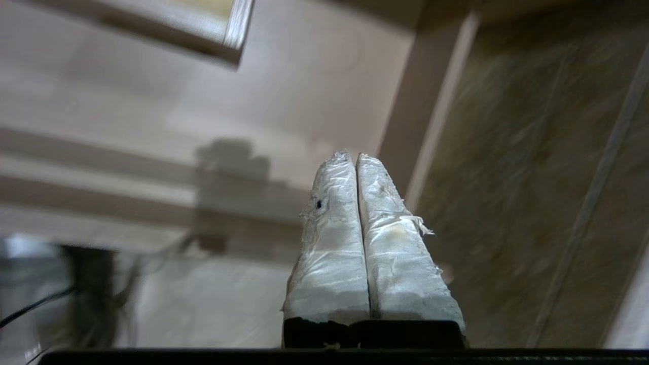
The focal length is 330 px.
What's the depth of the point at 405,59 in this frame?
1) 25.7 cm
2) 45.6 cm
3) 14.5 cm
2
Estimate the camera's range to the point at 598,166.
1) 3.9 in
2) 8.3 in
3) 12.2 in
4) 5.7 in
3
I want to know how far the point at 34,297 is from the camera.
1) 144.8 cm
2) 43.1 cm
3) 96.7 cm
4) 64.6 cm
2
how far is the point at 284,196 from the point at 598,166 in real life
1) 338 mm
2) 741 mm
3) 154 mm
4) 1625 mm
1
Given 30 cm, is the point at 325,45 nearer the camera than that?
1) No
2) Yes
1
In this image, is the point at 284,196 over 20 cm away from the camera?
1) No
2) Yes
2
